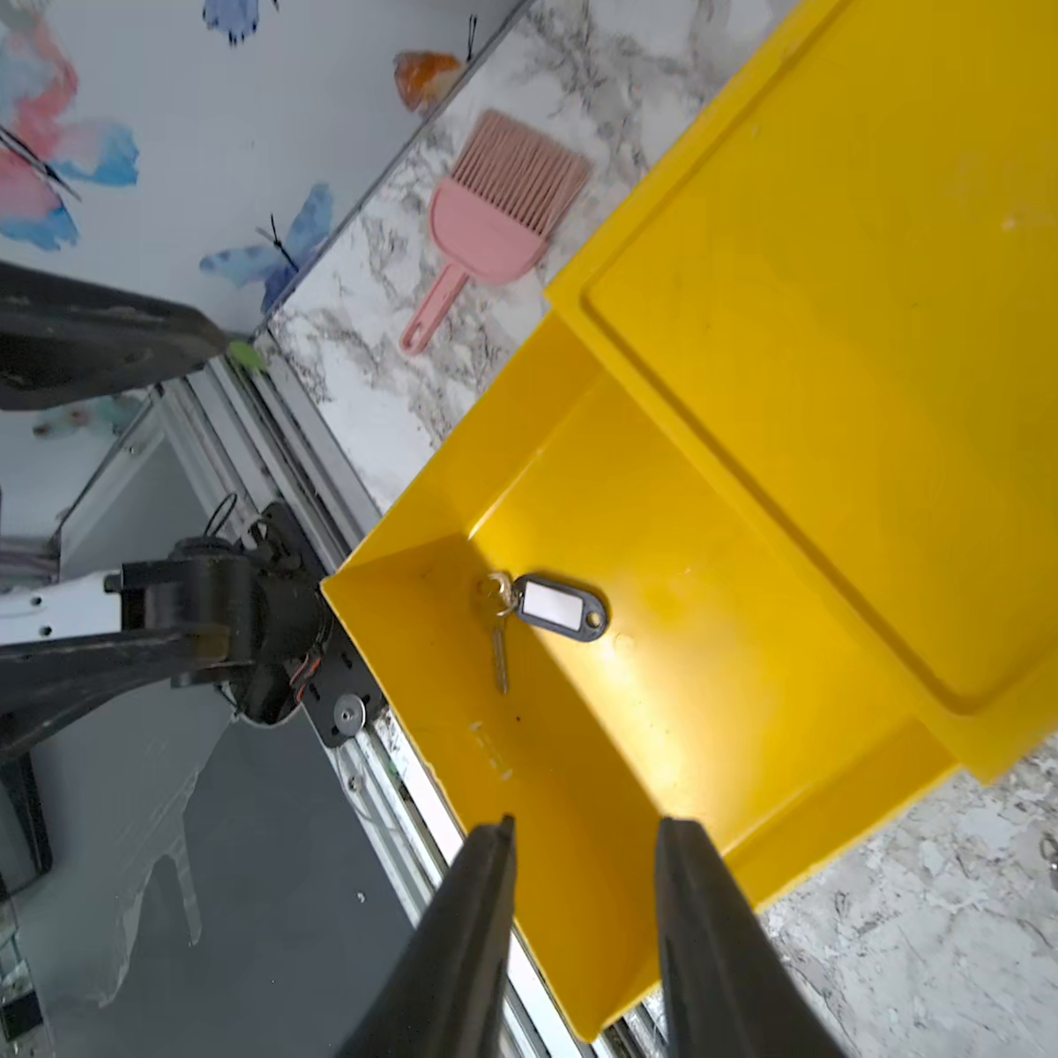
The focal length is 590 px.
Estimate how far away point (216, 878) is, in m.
0.51
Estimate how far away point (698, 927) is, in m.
0.07
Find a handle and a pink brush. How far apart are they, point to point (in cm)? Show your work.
Handle: at (420, 328), depth: about 49.5 cm
Pink brush: at (509, 189), depth: about 47.7 cm
Difference across the image: about 12.5 cm
Depth difference = 49.5 - 47.7 = 1.8 cm
Total distance = sqrt(difference across the image^2 + depth difference^2) = sqrt(12.5^2 + 1.8^2) = 12.6 cm
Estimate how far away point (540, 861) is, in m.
0.23
